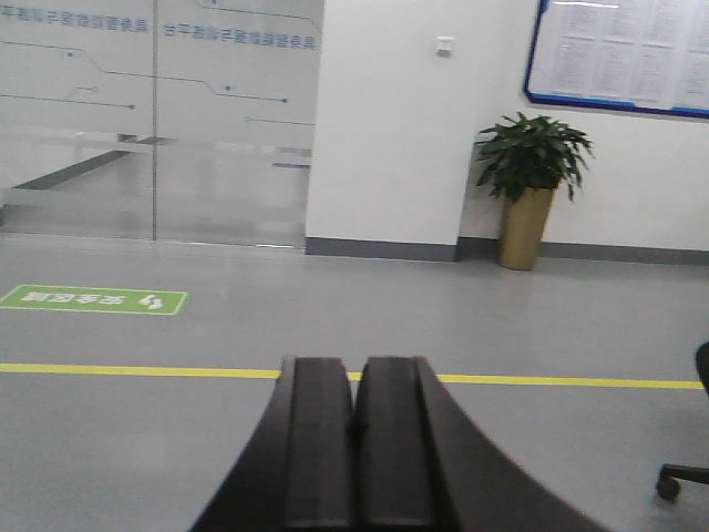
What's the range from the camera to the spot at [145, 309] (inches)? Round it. 94 inches
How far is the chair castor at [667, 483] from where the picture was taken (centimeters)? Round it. 154 centimeters
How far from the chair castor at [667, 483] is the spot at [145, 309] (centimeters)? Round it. 201 centimeters
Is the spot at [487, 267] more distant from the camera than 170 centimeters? yes
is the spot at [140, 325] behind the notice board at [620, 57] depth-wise no
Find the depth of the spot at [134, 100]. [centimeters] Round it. 306 centimeters
